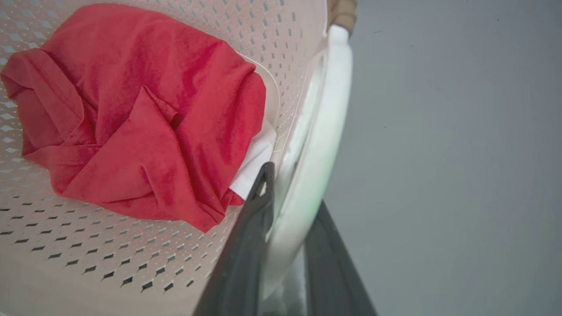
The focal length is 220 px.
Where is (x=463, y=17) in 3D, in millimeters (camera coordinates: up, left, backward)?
(302, -399, -456)

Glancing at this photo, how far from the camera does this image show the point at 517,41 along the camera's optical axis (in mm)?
454

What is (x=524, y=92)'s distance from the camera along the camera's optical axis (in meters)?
0.446

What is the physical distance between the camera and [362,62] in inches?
17.58

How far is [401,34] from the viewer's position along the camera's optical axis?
1.480ft

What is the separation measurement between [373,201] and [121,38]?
453 millimetres

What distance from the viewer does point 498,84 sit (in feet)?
1.467

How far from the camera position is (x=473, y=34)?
45.4cm

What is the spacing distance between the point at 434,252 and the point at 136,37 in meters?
0.576

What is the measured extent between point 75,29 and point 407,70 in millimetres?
533

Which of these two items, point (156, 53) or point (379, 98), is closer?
point (156, 53)

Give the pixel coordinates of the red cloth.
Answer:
(131, 109)

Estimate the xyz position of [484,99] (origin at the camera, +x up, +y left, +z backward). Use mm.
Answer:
(118, -430, -445)

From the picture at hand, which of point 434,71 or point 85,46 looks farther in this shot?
point 434,71

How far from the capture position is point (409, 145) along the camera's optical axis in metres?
0.435

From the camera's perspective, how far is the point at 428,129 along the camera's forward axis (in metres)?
0.438

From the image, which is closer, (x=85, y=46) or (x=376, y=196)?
(x=85, y=46)

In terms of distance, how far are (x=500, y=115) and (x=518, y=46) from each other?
0.172 meters
